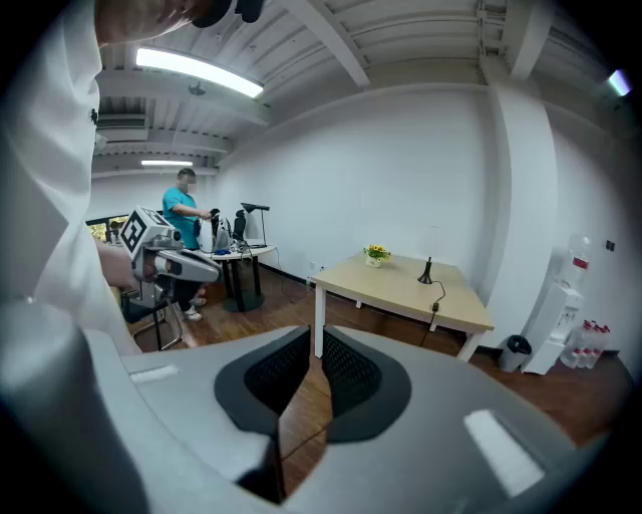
(1) Tell me: the teal shirt near (x=185, y=221) or the lamp near (x=426, y=273), which is nearer the camera?
Solution: The lamp
(2) Looking at this photo, would you say the spot at (x=318, y=372) is nearer to the camera than the spot at (x=306, y=184)?
Solution: Yep
(3) Estimate the camera's range to the spot at (x=268, y=151). (in m)
Solution: Roughly 2.354 m
